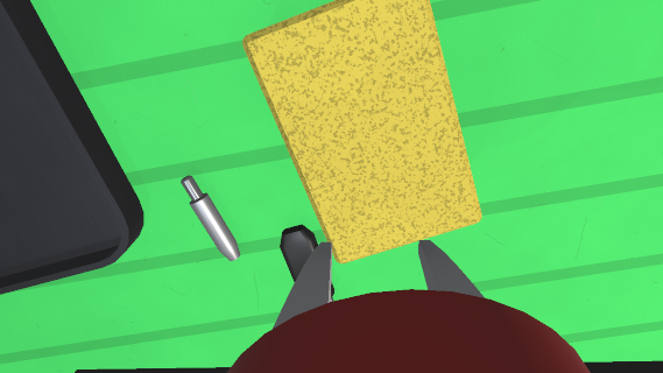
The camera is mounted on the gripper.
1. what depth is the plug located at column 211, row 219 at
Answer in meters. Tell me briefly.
That's 0.183 m.
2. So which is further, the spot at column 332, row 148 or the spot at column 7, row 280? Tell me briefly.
The farther one is the spot at column 7, row 280.
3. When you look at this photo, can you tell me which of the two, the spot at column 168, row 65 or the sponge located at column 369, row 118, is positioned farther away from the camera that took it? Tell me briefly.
The spot at column 168, row 65 is farther.
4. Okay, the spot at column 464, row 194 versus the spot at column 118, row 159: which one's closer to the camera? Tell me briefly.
The spot at column 464, row 194, I think.
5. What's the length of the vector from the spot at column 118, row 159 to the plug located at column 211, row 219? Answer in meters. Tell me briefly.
Close to 0.048 m.
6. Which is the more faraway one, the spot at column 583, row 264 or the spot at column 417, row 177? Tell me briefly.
The spot at column 583, row 264, I'd say.
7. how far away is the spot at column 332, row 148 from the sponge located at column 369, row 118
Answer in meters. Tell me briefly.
0.016 m
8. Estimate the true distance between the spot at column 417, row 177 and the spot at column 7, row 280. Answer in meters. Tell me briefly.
approx 0.199 m
